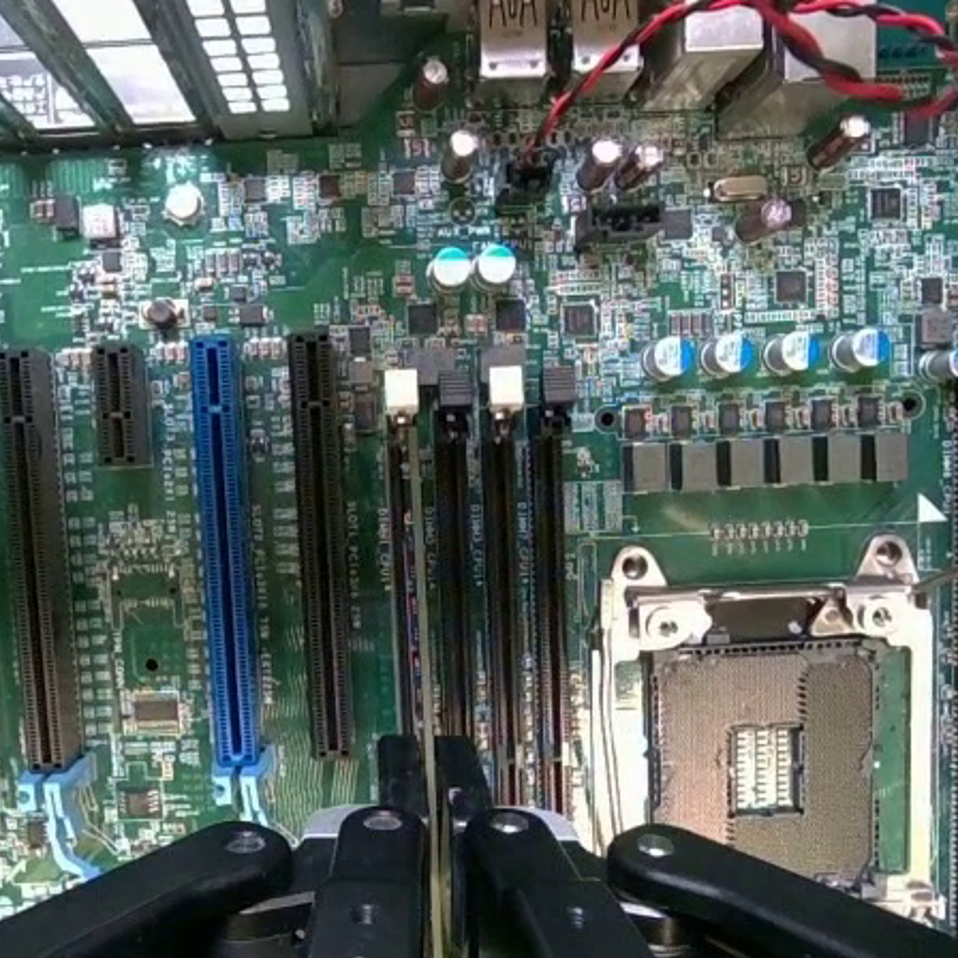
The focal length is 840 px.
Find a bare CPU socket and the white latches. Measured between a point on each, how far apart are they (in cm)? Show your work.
Bare CPU socket: pixel (760, 747), depth ≈ 18.7 cm
White latches: pixel (403, 390), depth ≈ 16.5 cm
Offset in the image plane ≈ 11.1 cm
Depth offset = 18.7 − 16.5 = 2.2 cm
Distance = √(offset in the image plane² + depth offset²) = √(11.1² + 2.2²) = 11.3 cm
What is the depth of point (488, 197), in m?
0.179
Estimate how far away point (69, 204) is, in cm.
17.9
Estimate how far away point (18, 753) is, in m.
0.189
